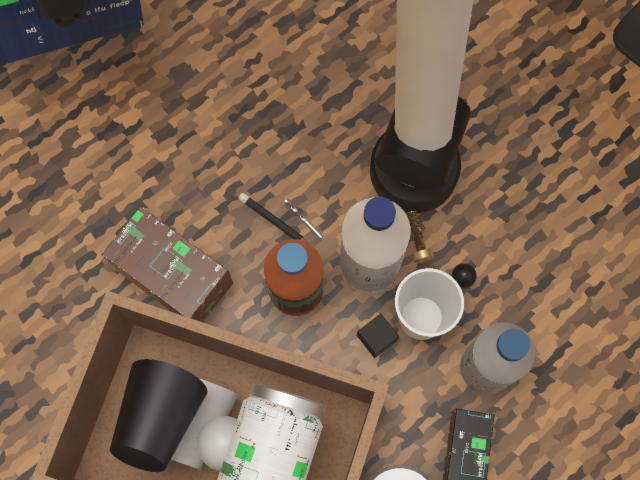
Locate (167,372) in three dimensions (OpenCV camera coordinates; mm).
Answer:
(-146, 127, 954)

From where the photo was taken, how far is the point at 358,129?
1.182 meters

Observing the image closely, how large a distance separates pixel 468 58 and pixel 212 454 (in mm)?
563

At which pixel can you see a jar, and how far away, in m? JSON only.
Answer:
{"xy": [273, 436], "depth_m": 0.924}

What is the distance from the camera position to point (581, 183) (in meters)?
1.164

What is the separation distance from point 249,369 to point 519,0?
558 millimetres

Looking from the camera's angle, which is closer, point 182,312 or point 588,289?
point 182,312

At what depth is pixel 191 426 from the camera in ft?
3.342

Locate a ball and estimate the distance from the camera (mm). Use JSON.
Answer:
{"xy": [464, 275], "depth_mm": 1107}

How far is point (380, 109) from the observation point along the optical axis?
46.79 inches

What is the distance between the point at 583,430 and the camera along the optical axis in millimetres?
1090

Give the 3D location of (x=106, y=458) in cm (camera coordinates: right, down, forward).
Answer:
(-23.2, 23.7, 108.0)

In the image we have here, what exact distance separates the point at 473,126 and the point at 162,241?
392mm

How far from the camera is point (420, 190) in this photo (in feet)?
3.691

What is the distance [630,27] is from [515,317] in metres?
0.387

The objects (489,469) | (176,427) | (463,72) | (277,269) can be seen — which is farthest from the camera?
(463,72)

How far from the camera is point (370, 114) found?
1187 mm

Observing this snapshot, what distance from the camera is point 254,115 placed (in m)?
1.187

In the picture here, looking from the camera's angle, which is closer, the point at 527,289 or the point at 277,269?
the point at 277,269
